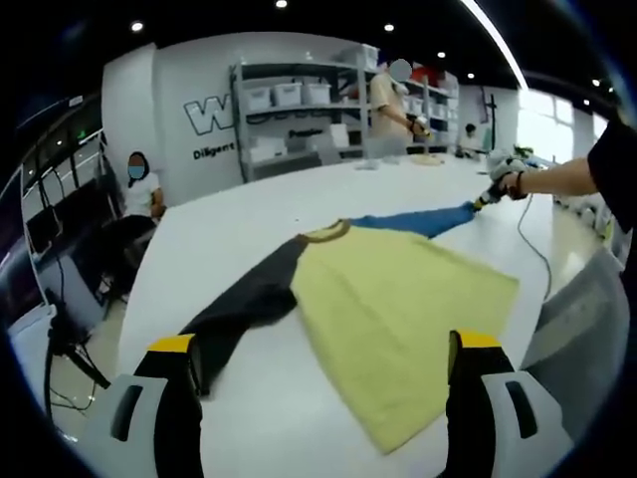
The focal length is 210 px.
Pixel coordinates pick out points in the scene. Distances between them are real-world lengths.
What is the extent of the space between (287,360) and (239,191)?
0.844 m

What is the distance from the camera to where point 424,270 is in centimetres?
35.1

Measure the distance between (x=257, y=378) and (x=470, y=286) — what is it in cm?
36.0

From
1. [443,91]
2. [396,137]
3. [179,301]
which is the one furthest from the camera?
[443,91]

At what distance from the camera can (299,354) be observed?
0.780ft

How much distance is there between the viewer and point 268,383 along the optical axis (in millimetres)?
200

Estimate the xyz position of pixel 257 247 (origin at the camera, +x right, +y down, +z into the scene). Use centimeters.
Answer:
(-15.0, 2.1, 46.8)

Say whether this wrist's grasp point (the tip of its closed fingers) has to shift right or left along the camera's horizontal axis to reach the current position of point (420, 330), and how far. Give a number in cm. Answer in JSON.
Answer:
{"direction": "right", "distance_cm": 13.5}

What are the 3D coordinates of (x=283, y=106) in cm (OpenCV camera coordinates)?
(-41.1, -136.9, 185.8)

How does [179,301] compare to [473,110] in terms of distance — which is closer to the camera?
[179,301]

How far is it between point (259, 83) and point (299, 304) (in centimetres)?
286.3

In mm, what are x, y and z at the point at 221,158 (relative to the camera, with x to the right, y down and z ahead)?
(-1249, -979, 2263)

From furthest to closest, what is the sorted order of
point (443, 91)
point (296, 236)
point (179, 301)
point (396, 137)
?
point (443, 91)
point (396, 137)
point (296, 236)
point (179, 301)

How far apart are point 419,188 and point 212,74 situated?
2674 millimetres

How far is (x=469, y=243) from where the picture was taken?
0.410 m

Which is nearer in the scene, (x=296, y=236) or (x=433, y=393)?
(x=433, y=393)

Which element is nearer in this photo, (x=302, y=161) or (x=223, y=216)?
(x=223, y=216)

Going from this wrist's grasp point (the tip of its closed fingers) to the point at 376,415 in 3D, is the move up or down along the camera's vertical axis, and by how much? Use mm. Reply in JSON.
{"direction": "down", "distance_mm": 134}

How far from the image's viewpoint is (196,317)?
0.928ft

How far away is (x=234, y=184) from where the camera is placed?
2.467 metres

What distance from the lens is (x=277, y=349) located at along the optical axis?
0.244 metres

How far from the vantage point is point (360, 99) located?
7.215 feet

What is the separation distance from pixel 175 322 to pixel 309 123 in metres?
2.974

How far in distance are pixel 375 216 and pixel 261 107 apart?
76.39 inches

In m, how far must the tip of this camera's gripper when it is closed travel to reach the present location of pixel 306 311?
0.175

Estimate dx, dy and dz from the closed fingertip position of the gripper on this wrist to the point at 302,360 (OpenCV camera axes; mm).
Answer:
(-23, 100, 104)

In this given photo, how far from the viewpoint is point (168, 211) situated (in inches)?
32.23
